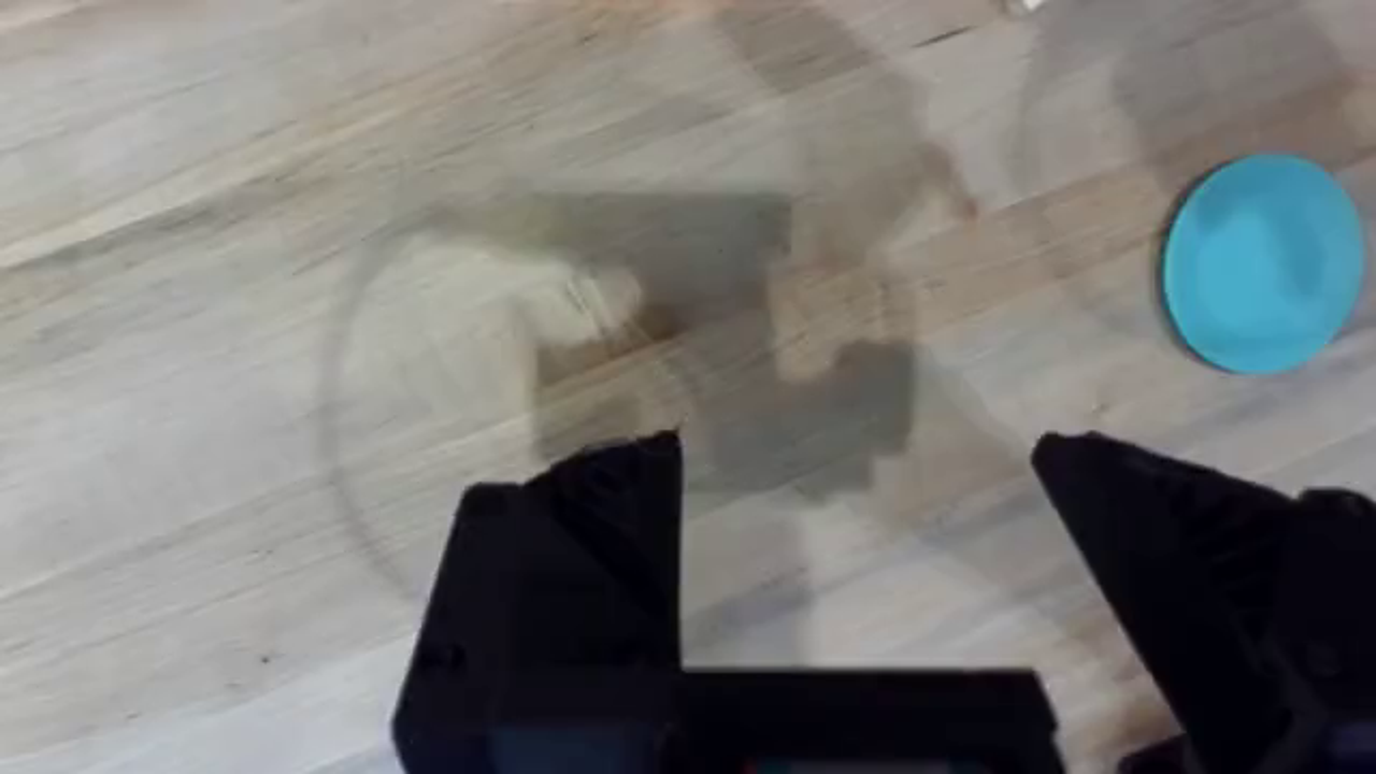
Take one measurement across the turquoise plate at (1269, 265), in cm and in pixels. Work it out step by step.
Actual size: about 11.4 cm
Opposite edges: (1260, 155), (1260, 373)
Apparent size = 373 - 155 = 218 px
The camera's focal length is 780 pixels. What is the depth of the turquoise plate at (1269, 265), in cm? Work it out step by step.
Depth = focal length * actual size / apparent size = 780 * 11.4 / 218 = 40.8 cm
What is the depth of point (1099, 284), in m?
0.411
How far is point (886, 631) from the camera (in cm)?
41.9
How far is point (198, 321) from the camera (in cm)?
36.4
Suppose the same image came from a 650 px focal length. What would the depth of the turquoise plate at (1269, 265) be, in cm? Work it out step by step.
Depth = focal length * actual size / apparent size = 650 * 11.4 / 218 = 34.0 cm
